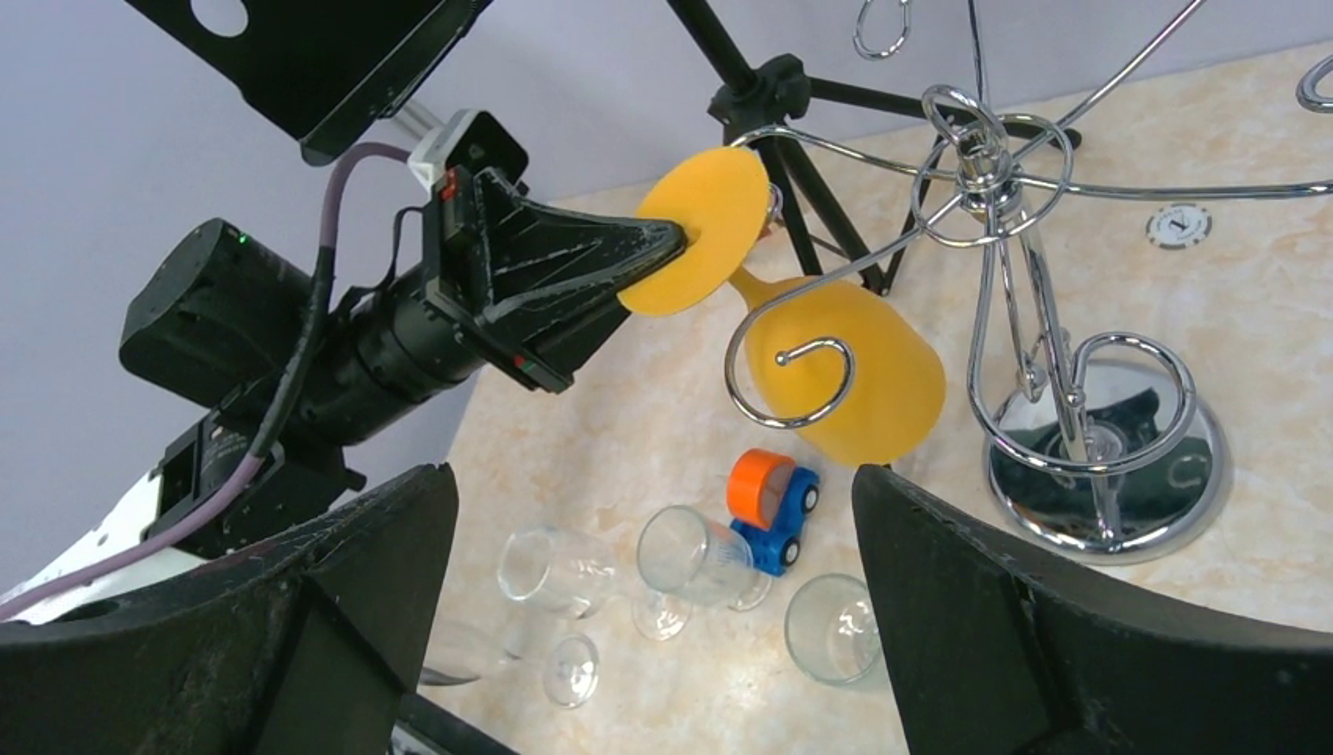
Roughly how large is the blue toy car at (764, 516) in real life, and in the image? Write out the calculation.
True size ≈ 8.5 cm
Endpoints: (752, 551), (785, 456)
Size in the image = √((785 − 752)² + (551 − 456)²) = 101 px
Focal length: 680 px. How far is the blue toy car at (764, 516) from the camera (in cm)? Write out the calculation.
Distance from the camera = focal length × true size ÷ size in the image = 680 × 8.5 ÷ 101 = 57.2 cm
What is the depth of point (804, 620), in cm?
43.9
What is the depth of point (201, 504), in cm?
30.9
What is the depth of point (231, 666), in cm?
7.1
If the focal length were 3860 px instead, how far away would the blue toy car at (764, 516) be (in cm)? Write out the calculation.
Distance from the camera = focal length × true size ÷ size in the image = 3860 × 8.5 ÷ 101 = 324.9 cm
